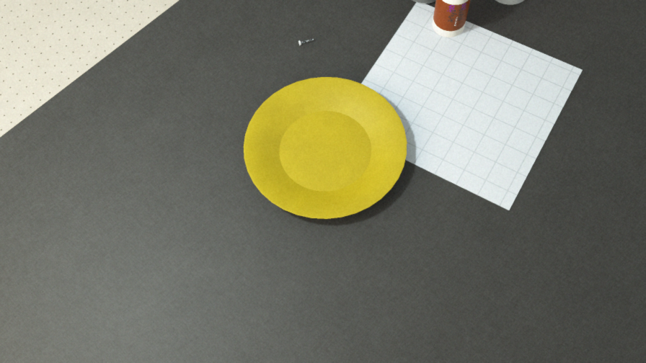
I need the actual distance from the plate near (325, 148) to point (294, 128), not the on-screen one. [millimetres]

55 mm

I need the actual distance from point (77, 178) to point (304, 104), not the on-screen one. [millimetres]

339 mm

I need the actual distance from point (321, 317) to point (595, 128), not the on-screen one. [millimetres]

476 mm

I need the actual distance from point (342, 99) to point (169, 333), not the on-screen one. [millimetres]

407 mm

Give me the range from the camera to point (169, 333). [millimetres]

905 mm

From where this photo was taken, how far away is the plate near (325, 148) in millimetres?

1013 mm

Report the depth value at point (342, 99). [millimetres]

1042 mm

